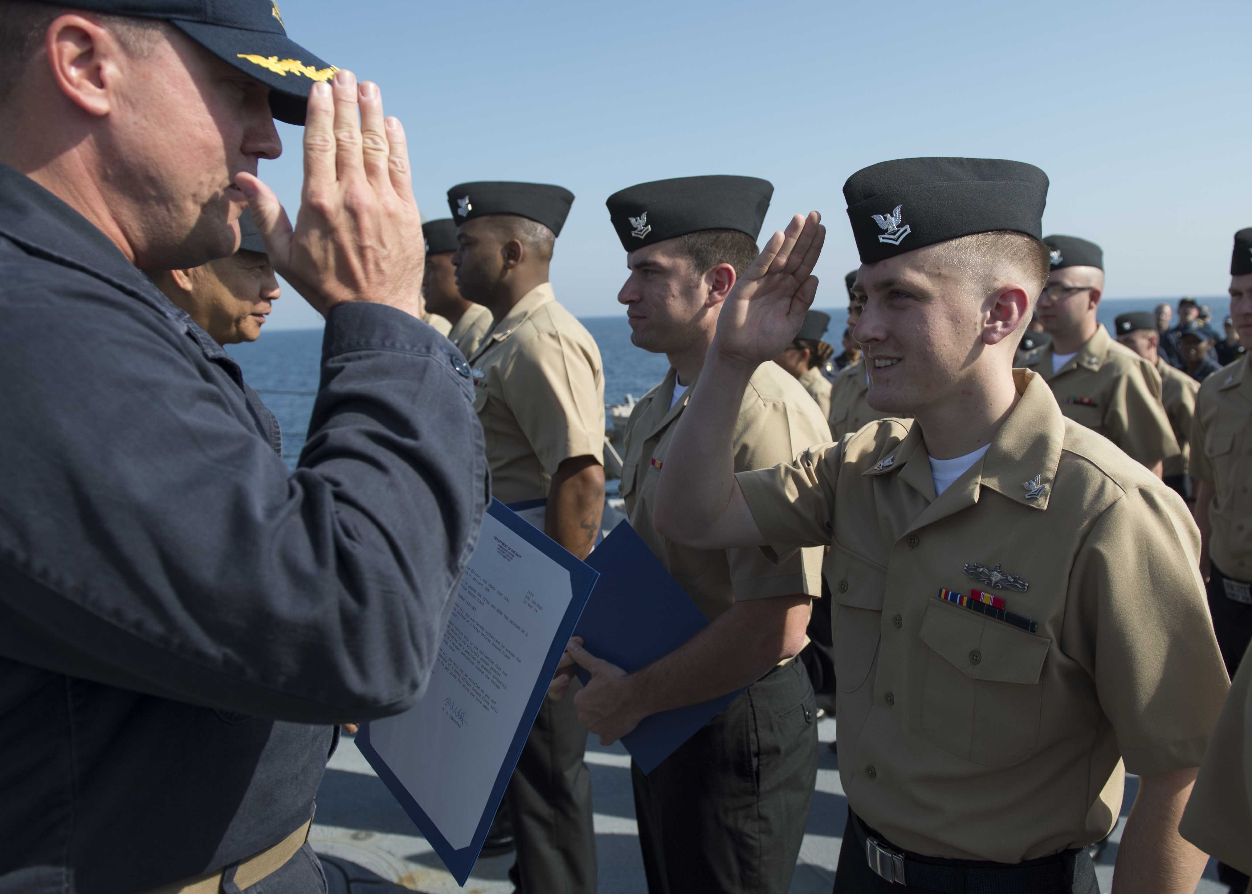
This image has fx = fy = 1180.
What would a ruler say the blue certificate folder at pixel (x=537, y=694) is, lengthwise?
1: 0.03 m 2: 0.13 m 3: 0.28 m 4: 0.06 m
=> 3
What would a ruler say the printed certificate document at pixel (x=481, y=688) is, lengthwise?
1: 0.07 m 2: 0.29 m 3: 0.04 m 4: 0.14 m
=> 2
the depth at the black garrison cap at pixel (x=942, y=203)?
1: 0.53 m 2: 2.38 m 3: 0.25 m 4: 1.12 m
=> 4
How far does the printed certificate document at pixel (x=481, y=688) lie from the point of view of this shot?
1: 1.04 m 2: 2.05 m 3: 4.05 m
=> 1
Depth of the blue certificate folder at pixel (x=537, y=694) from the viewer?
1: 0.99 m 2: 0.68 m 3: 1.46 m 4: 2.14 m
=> 1
